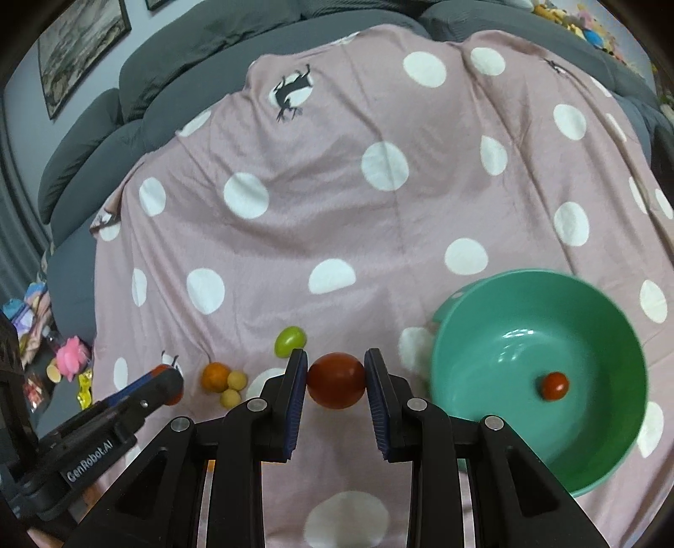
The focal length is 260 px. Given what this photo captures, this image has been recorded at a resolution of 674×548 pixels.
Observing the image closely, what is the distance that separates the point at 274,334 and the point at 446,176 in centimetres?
34.0

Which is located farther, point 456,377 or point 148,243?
point 148,243

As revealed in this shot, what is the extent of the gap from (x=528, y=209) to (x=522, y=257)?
8.5 cm

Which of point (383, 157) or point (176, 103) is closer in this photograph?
point (383, 157)

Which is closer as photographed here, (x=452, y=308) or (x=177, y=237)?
(x=452, y=308)

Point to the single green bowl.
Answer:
[599,290]

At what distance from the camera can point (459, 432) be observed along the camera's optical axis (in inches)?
2.70

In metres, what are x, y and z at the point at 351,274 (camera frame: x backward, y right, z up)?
(-0.381, 0.023, 0.022)

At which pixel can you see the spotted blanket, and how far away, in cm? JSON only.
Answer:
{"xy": [337, 210], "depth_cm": 35.1}

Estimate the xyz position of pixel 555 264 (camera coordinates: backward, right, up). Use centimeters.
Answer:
(-27.9, 32.2, 3.6)

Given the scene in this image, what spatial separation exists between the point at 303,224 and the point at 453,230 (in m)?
0.228

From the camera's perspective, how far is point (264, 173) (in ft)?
1.057

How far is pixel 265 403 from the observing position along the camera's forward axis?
7.9 centimetres

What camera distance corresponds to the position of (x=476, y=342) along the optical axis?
0.760 ft

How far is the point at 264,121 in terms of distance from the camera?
0.301 metres

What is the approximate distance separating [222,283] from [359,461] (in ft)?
1.015

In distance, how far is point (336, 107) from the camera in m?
0.290

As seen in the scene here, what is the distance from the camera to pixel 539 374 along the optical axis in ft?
0.625

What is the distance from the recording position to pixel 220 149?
0.316m
